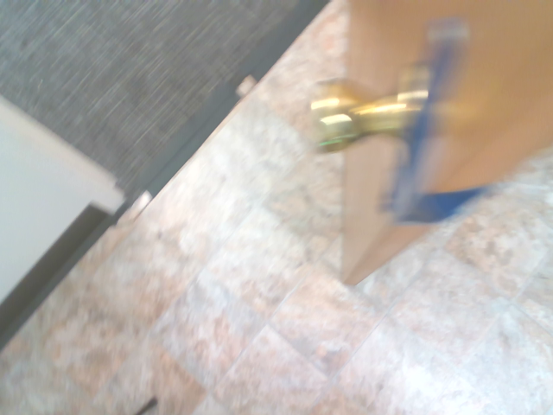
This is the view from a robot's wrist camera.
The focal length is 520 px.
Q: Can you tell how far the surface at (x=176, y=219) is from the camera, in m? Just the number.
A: 1.349
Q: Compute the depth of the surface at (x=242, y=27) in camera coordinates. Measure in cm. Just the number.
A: 148.3
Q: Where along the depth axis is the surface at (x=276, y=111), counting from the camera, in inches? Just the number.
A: 54.8
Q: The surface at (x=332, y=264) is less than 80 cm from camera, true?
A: No
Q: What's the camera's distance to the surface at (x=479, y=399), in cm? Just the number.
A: 122.0
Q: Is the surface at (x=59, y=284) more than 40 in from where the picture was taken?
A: Yes
